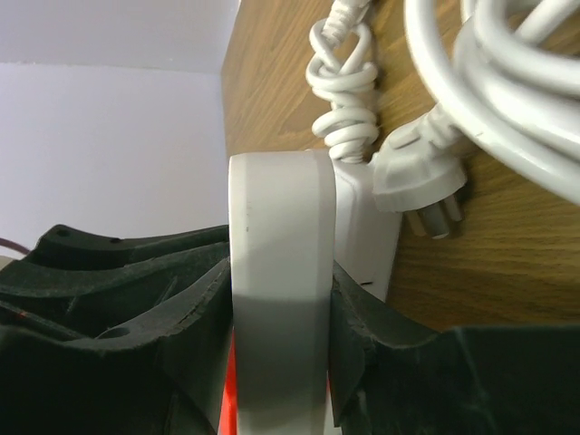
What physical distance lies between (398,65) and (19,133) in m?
0.731

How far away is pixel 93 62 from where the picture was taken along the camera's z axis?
67.4 cm

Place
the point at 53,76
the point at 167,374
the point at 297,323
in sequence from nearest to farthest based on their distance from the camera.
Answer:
the point at 167,374, the point at 297,323, the point at 53,76

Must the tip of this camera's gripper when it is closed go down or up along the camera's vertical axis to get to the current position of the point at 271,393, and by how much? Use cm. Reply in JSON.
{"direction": "down", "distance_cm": 3.7}

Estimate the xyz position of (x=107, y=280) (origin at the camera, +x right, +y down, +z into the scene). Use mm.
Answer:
(-97, 32, 188)

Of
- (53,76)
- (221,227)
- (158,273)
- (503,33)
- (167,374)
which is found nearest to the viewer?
(167,374)

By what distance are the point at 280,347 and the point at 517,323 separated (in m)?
0.083

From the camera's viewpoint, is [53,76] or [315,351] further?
[53,76]

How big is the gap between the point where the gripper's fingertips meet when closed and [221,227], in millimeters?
82

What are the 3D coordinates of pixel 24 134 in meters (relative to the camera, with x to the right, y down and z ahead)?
(-0.491, -0.157, 0.652)

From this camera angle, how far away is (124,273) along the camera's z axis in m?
0.192

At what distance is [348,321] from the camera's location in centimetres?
8.3

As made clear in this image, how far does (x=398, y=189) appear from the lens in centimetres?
13.5

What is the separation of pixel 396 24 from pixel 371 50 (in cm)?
2.5

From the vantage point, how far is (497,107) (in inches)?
3.02

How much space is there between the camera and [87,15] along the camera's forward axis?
1.765ft

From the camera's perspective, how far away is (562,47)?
10.3cm

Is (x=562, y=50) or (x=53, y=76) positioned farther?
(x=53, y=76)

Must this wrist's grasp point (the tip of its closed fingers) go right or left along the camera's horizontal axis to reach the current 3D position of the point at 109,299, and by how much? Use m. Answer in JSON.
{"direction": "left", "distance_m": 0.092}

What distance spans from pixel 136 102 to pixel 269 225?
72.6 centimetres

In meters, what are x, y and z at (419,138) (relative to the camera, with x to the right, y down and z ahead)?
(0.044, -0.028, 0.124)

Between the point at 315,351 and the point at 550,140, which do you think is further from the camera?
the point at 315,351

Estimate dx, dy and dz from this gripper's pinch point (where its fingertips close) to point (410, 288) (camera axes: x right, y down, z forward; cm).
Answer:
(6.5, 1.5, 2.9)

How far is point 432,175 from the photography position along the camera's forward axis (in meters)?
0.127

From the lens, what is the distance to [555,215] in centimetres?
10.9

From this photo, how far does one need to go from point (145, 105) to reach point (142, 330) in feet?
2.430

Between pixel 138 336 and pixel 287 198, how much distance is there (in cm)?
5.1
